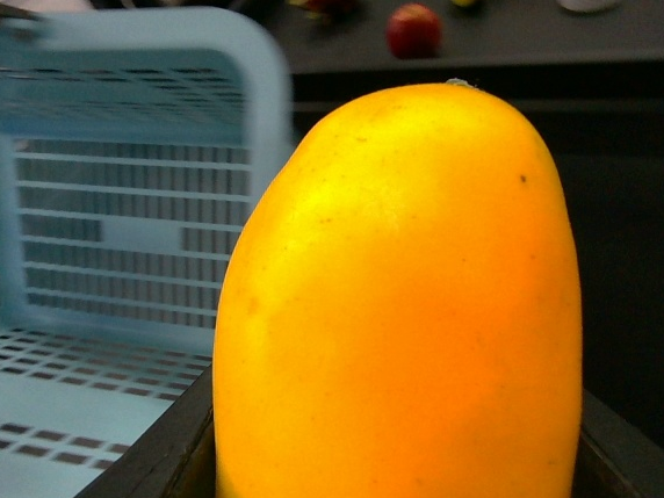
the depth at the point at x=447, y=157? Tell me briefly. It's 64 millimetres away.
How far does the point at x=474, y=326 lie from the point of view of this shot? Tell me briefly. About 61 millimetres from the camera.
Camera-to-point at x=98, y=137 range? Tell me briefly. The depth is 400 millimetres.
